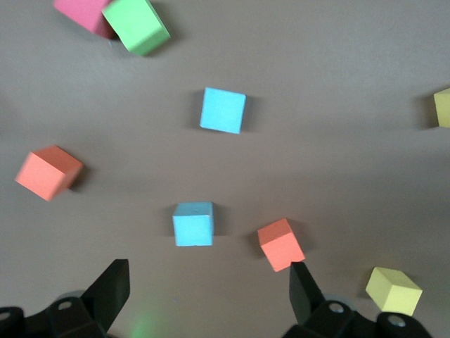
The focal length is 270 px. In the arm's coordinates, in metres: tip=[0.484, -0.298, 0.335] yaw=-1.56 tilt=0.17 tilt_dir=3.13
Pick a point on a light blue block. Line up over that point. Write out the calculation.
Light blue block: pixel (193, 224)
Where the gripper would land: (221, 158)
Offset right in the picture ≈ -0.050 m
Offset up in the picture ≈ -0.102 m
Picture right, in the arm's axes = (cos(yaw), sin(yaw)) = (cos(-1.56), sin(-1.56)) = (0.011, -1.000)
Picture up, in the arm's axes = (-sin(yaw), cos(yaw)) = (1.000, 0.011)
Move = offset right × picture right + offset up × picture up = -0.050 × (0.011, -1.000) + (-0.102) × (1.000, 0.011) = (-0.103, 0.049) m
Target = tip + move = (0.484, -0.298) + (-0.103, 0.049) = (0.381, -0.249) m
Length of the move = √((-0.103)² + 0.049²) = 0.114 m
Lined up to begin with (within 0.02 m)? 0.114 ≥ 0.02, so no
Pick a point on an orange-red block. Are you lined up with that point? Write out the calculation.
Orange-red block: pixel (281, 243)
Where the gripper would land: (221, 158)
Offset right in the picture ≈ 0.102 m
Offset up in the picture ≈ -0.143 m
Picture right, in the arm's axes = (cos(yaw), sin(yaw)) = (cos(-1.56), sin(-1.56)) = (0.011, -1.000)
Picture up, in the arm's axes = (-sin(yaw), cos(yaw)) = (1.000, 0.011)
Move = offset right × picture right + offset up × picture up = 0.102 × (0.011, -1.000) + (-0.143) × (1.000, 0.011) = (-0.142, -0.104) m
Target = tip + move = (0.484, -0.298) + (-0.142, -0.104) = (0.342, -0.402) m
Length of the move = √((-0.142)² + (-0.104)²) = 0.176 m
Lined up (within 0.02 m)? 0.176 ≥ 0.02, so no
